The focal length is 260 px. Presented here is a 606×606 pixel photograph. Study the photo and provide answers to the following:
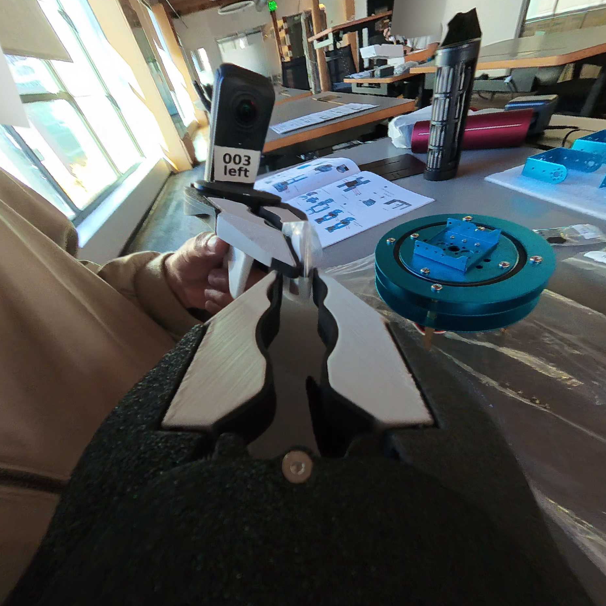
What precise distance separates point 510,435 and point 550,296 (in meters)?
0.15

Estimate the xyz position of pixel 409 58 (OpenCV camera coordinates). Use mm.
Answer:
(1014, -2349, 2502)

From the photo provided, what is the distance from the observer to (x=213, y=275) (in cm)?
22.6

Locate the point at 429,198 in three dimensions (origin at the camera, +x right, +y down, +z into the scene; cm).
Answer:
(20.6, -17.2, 43.3)

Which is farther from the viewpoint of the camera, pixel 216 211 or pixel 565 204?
pixel 565 204

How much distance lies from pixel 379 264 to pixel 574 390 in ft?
0.52

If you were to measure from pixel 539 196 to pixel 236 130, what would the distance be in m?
0.41

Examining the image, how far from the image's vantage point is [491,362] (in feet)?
0.69

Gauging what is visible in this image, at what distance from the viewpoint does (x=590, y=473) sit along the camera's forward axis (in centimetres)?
15.4

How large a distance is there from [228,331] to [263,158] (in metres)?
1.56

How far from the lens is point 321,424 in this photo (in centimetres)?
20.6

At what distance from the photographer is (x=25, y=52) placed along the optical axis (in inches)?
75.43

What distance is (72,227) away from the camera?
0.985ft

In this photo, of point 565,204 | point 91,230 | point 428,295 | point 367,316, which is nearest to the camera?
point 367,316

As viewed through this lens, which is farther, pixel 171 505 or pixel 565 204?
pixel 565 204

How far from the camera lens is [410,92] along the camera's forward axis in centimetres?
239.7

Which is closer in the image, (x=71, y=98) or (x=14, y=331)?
(x=14, y=331)

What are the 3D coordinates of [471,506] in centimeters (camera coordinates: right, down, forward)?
(2.9, 3.6, 4.7)

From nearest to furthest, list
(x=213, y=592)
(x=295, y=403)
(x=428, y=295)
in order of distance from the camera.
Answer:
(x=213, y=592), (x=428, y=295), (x=295, y=403)

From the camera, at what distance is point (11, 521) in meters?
0.16

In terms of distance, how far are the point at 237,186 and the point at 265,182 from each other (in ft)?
1.47

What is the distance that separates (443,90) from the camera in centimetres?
39.5

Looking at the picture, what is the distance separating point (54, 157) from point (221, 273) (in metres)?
3.24
